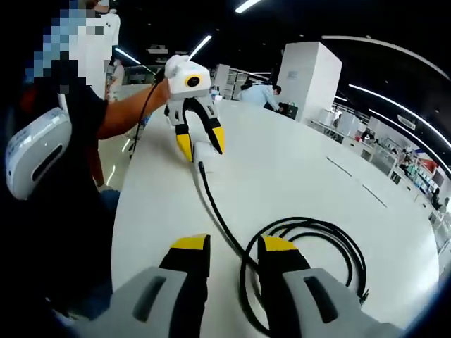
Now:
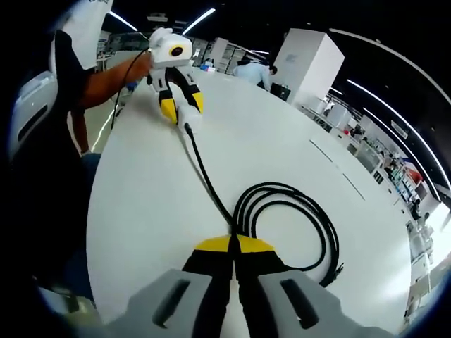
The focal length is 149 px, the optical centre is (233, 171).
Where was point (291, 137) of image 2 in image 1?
[308, 158]
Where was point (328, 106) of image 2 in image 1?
[336, 116]
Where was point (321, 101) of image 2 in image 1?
[329, 112]
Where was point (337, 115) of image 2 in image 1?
[346, 123]
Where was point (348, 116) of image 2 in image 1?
[357, 122]
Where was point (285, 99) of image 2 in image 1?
[294, 117]
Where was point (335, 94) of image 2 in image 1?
[340, 101]
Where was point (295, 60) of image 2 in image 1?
[296, 76]
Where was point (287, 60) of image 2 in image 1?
[288, 77]
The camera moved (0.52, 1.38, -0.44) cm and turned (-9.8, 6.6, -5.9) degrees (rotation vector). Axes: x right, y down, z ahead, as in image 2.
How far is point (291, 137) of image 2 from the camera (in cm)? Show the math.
Same point in image 1: (308, 158)
Lens distortion: too large to triangulate
Depth by eye ≈ 41.9 cm
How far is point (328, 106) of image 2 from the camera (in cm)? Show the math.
Same point in image 1: (336, 116)
Lens distortion: too large to triangulate
Depth by eye ≈ 216.9 cm
